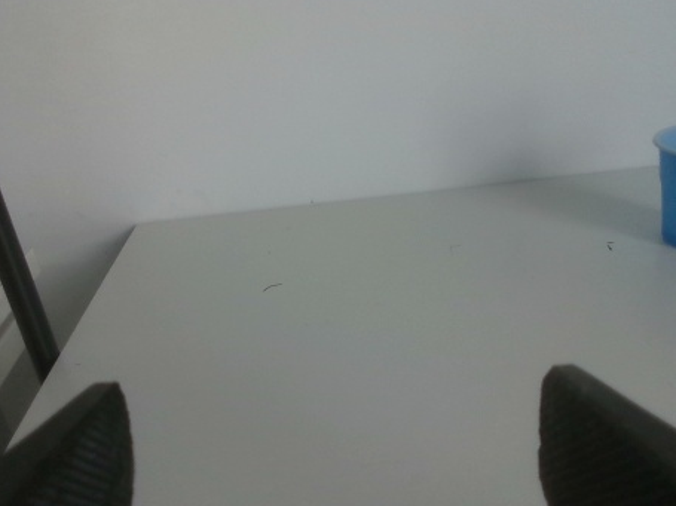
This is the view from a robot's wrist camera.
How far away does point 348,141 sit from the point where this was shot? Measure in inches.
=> 24.7 inches
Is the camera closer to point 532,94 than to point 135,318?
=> no
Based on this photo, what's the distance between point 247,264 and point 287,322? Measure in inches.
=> 4.2 inches
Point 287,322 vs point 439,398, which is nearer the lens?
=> point 439,398
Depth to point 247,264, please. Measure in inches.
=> 21.9 inches
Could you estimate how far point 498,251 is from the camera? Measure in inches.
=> 20.7 inches
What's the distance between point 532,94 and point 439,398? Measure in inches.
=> 13.5 inches
